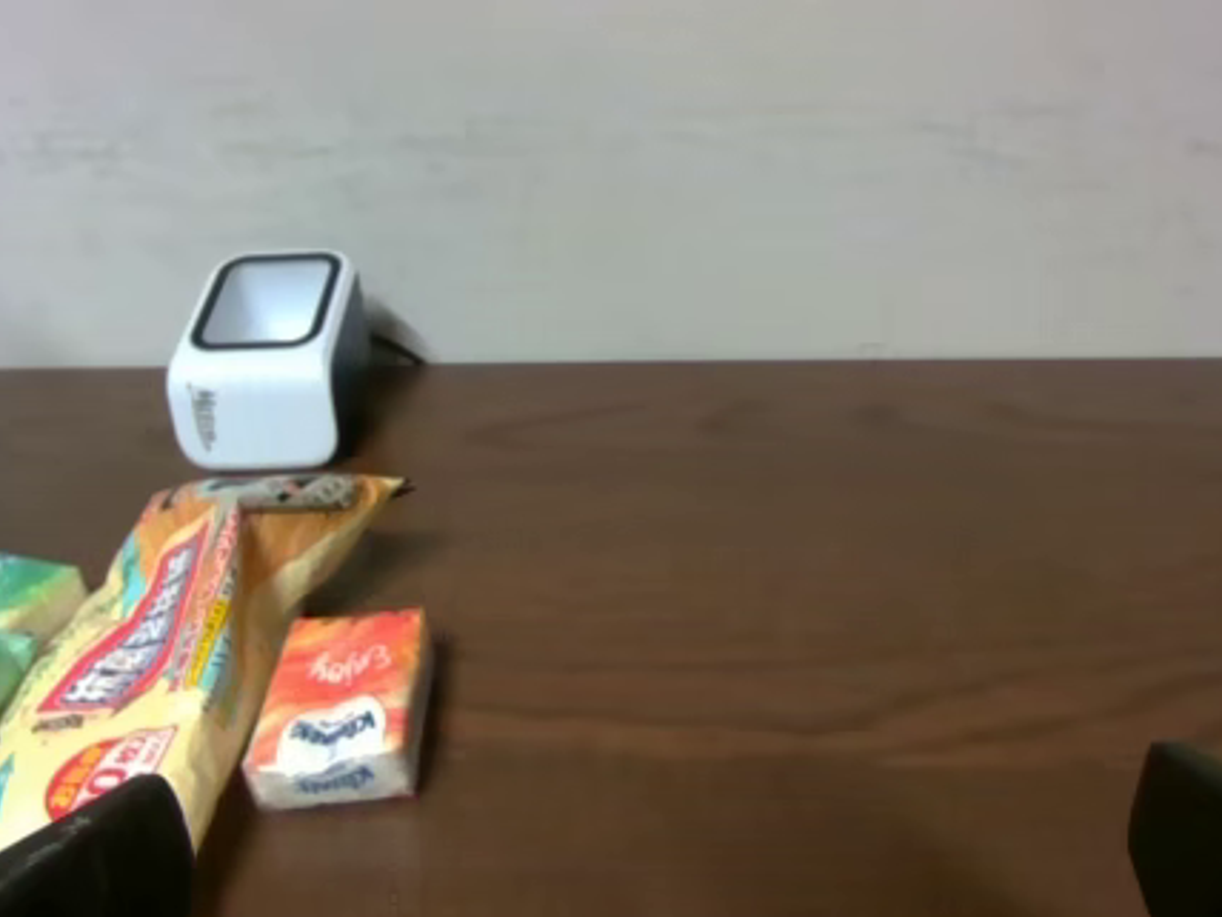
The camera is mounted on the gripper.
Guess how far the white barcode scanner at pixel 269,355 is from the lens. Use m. Around 0.482 m
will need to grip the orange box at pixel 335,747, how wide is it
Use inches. Around 2.1 in
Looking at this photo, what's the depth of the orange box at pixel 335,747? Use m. Around 0.293 m
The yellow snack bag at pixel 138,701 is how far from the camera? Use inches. Around 11.7 in
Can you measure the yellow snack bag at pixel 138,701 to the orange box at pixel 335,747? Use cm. Around 6.6 cm
